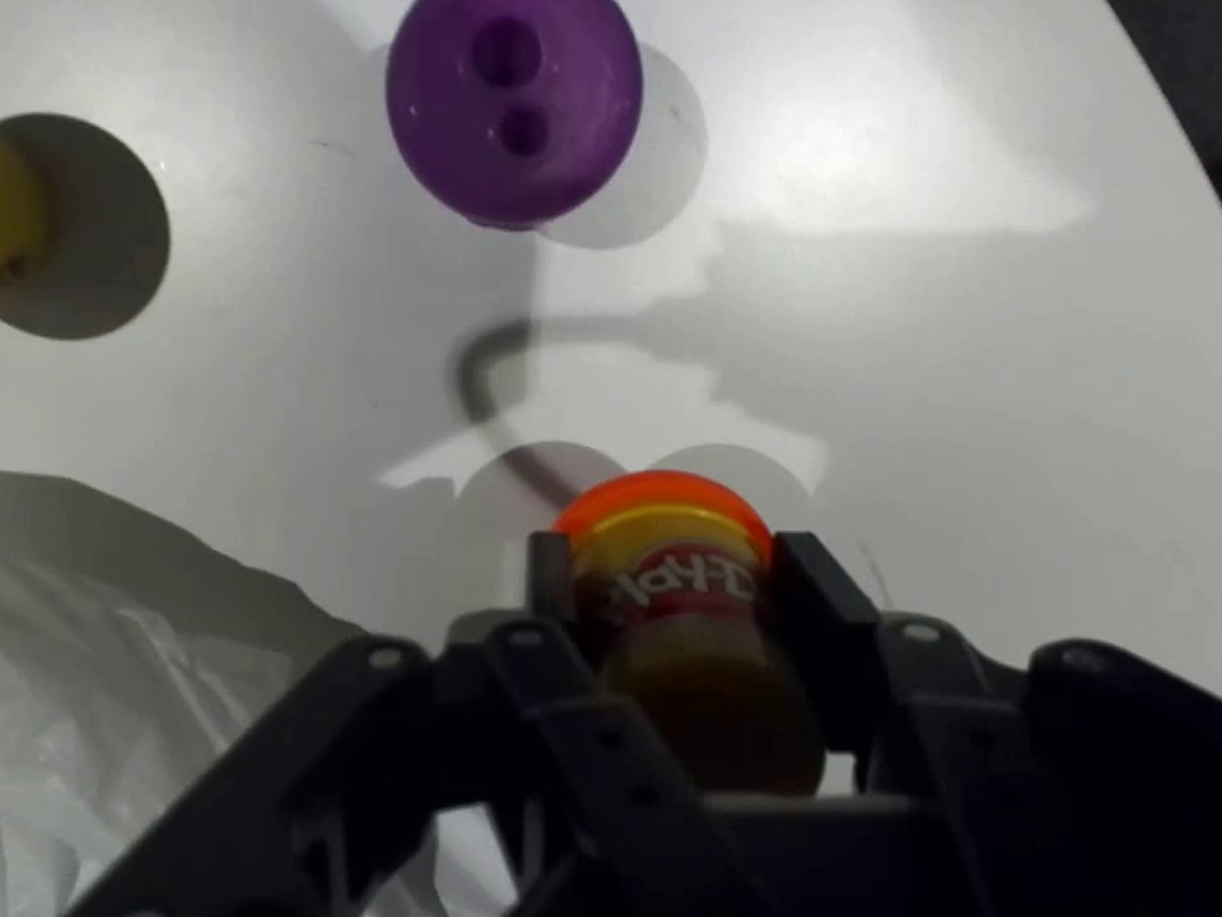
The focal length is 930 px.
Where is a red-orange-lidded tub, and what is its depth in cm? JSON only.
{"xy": [685, 611], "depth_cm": 14.5}
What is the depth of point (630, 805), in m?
0.087
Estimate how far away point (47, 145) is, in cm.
21.9
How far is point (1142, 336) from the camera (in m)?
0.229
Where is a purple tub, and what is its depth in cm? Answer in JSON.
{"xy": [500, 172], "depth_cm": 16.4}
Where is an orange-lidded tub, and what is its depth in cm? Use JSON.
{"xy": [677, 541], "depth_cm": 16.4}
